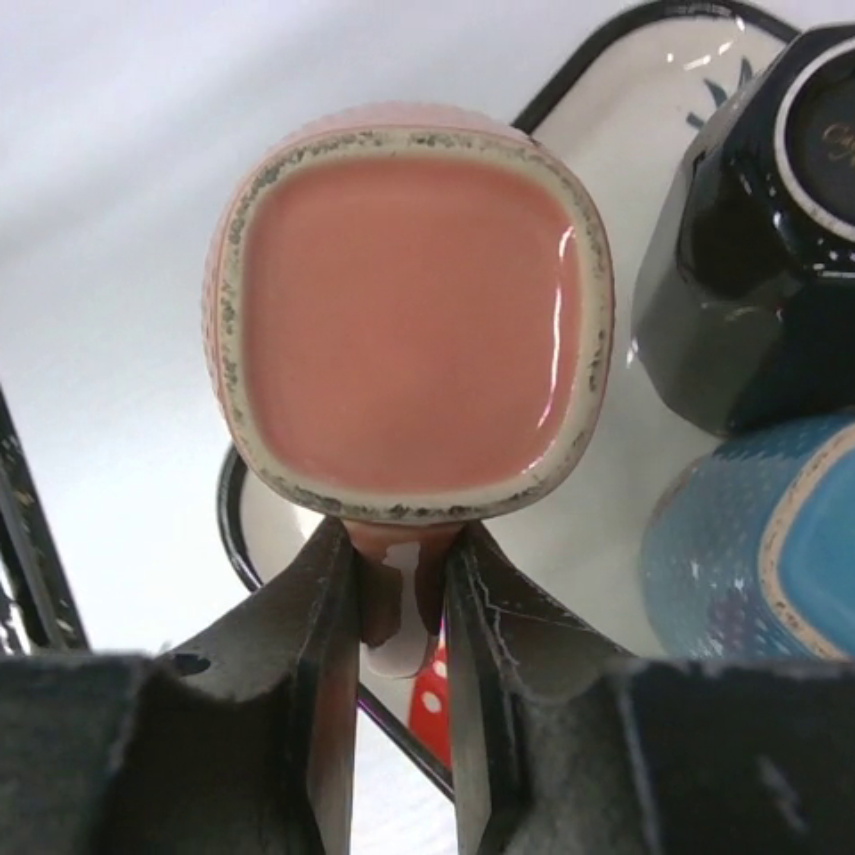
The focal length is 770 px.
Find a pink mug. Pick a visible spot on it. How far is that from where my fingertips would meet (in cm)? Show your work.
Where the fingertips would meet: pixel (403, 516), depth ~ 15.0 cm
Pink mug: pixel (408, 321), depth ~ 9.7 cm
Forward = object depth - fingertip depth = 9.7 - 15.0 = -5.3 cm
Right of the fingertips ~ 0.1 cm
Down from the fingertips ~ -3.0 cm
Total distance = sqrt(forward**2 + right**2 + down**2) = sqrt((-5.3)**2 + 0.1**2 + (-3.0)**2) = 6.1 cm
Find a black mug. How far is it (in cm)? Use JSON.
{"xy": [836, 205], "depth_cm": 14.8}
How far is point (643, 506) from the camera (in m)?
0.25
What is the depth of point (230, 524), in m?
0.26
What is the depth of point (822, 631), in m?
0.14
